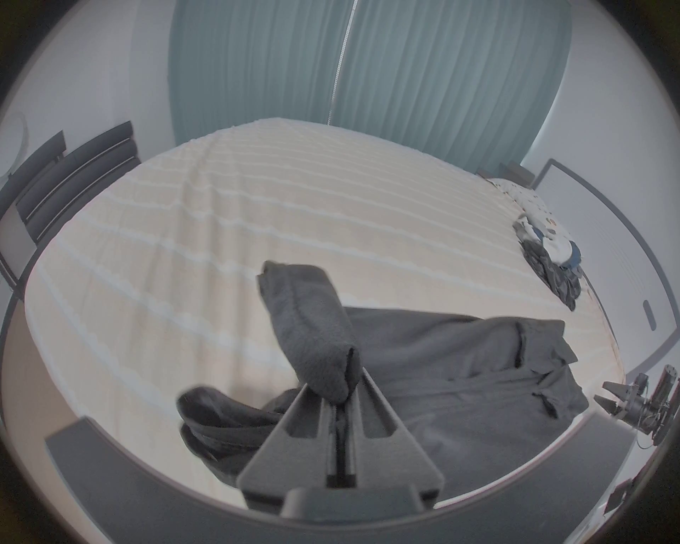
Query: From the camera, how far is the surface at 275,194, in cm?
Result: about 30.1cm
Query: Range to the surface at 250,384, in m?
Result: about 0.123m
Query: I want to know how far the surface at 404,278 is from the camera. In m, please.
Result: about 0.234m
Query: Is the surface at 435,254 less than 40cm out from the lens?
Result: yes
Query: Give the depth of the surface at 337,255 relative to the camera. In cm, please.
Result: about 23.7cm
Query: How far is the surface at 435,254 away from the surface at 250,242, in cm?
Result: about 27.9cm
